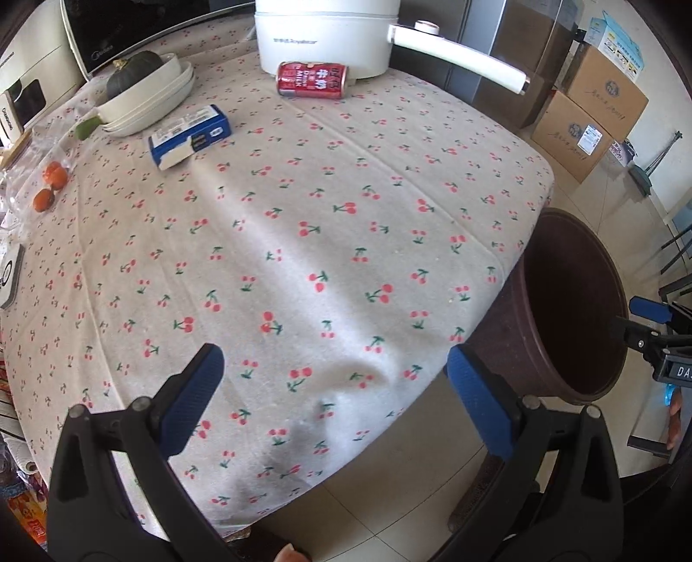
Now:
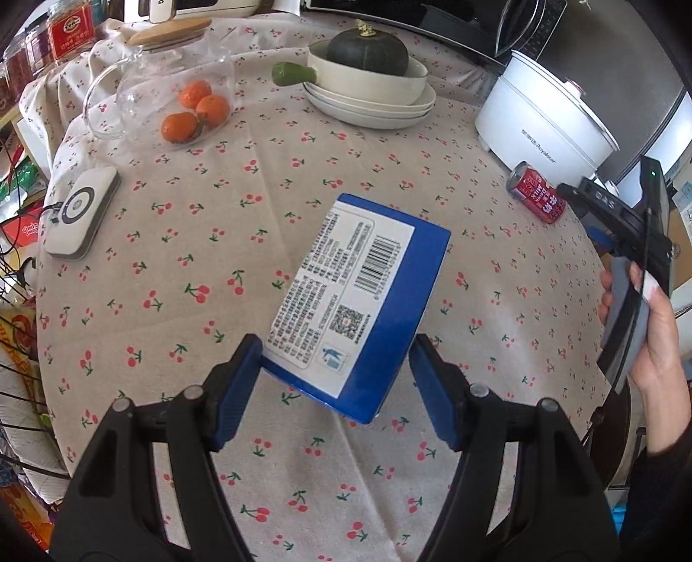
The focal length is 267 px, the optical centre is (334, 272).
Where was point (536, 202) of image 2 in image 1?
[306, 87]
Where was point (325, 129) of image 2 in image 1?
[117, 148]
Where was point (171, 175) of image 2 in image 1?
[43, 231]
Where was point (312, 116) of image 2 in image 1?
[112, 145]
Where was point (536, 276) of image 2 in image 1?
[298, 148]
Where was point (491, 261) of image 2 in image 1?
[219, 164]
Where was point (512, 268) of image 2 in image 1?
[252, 157]
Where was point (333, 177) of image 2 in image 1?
[112, 179]
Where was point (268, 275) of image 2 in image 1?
[73, 258]
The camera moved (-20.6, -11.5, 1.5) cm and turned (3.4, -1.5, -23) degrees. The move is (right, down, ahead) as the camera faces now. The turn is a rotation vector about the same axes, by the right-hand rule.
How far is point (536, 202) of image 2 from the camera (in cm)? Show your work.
In image 1: (306, 87)
Lens distortion: too large to triangulate
Depth: about 27.0 cm
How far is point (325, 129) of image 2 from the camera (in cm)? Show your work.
In image 1: (117, 148)
Lens distortion: too large to triangulate
Depth: about 26.3 cm
